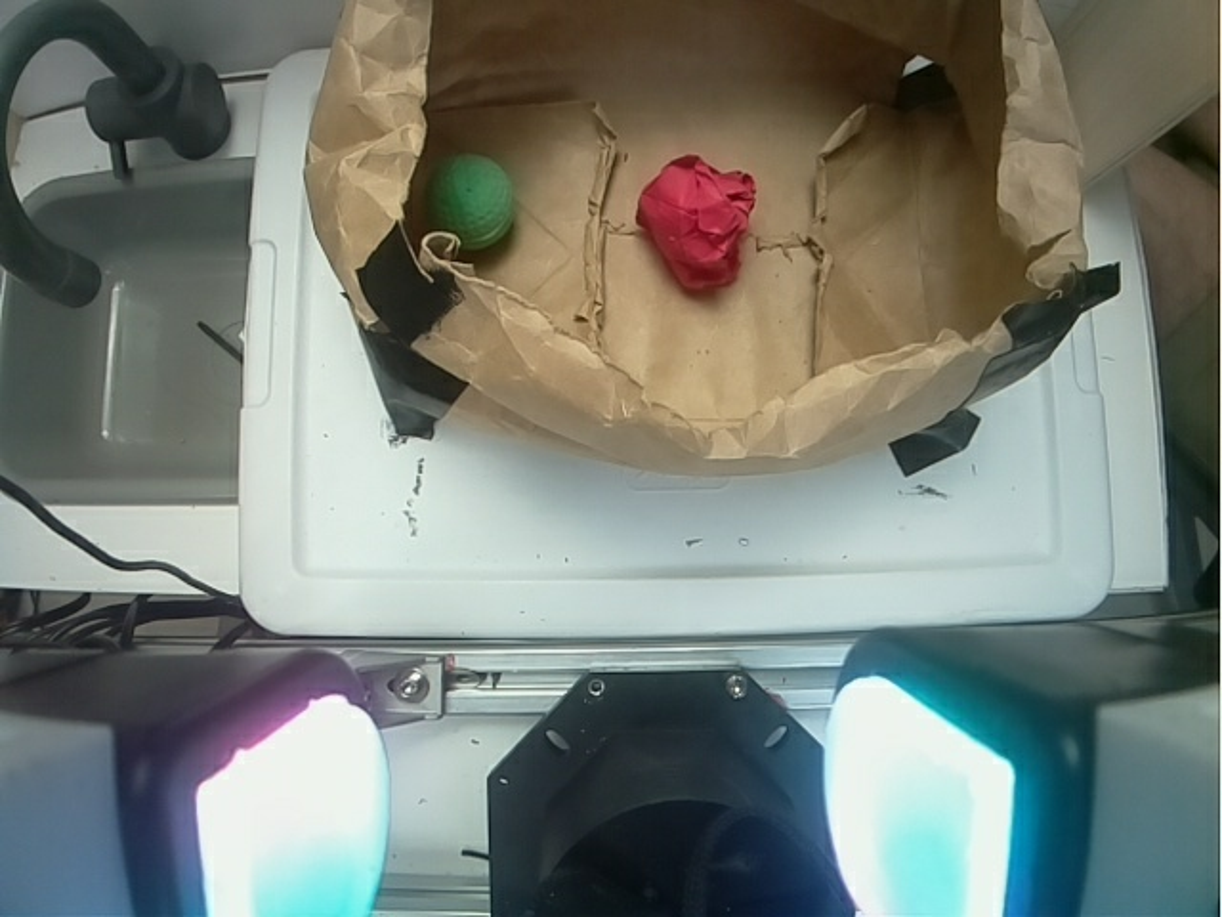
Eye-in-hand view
Q: What's the actual width across the green ball? No need to be exact. Reply in plain English.
A: The green ball: about 0.04 m.
Q: How far apart, point to point, are the green ball located at (468, 186) and the brown paper bag located at (905, 224)? No need to be exact. Reply in plain English.
A: Estimated: 0.20 m.
Q: Can you tell how far the brown paper bag is from the camera? No need to be exact. Reply in plain English.
A: About 0.29 m from the camera.
